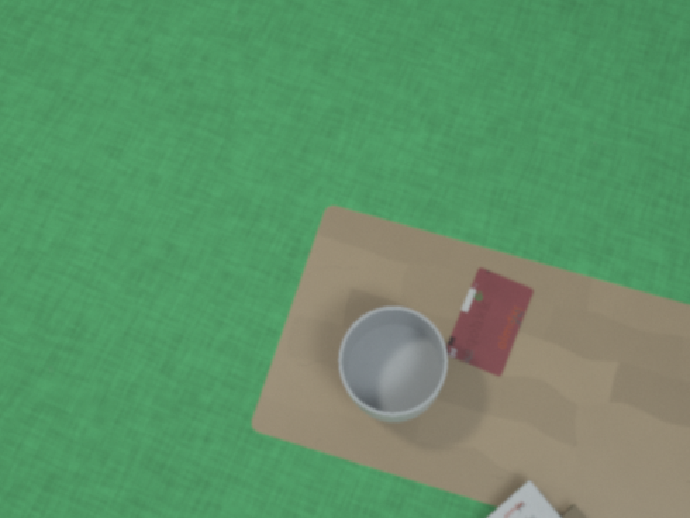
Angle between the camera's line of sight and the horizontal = 73°
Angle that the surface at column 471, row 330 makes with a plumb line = 90°
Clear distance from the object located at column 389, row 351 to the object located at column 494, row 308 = 5mm
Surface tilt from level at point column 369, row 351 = 0°
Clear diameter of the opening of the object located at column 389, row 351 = 83mm
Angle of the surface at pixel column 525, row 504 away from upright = 80°
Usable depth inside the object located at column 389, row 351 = 57mm
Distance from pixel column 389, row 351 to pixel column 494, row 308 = 102mm
